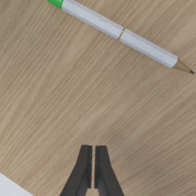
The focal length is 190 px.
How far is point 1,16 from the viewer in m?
0.149

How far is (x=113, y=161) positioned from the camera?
192 mm

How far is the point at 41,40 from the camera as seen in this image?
0.503 ft

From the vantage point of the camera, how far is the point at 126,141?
181 mm

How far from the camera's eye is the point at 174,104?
162 mm

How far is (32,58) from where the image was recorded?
0.524 ft

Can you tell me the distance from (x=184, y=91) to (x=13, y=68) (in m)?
0.145

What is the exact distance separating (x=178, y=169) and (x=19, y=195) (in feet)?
0.603

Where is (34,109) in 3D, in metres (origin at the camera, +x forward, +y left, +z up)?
(0.179, 0.060, -0.011)

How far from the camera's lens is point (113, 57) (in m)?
0.152

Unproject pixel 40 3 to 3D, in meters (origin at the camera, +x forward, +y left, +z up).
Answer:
(0.143, 0.043, 0.071)

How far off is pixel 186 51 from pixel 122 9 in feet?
0.186

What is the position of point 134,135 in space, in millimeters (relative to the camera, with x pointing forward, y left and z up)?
(177, -33, -34)

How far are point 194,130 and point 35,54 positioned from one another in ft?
0.493

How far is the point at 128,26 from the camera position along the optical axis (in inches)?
5.60

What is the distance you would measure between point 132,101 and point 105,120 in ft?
0.101

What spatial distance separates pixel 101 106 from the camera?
0.170 m

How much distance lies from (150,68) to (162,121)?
4.9cm

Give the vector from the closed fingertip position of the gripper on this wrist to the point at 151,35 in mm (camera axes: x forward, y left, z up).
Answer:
(12, -42, 88)
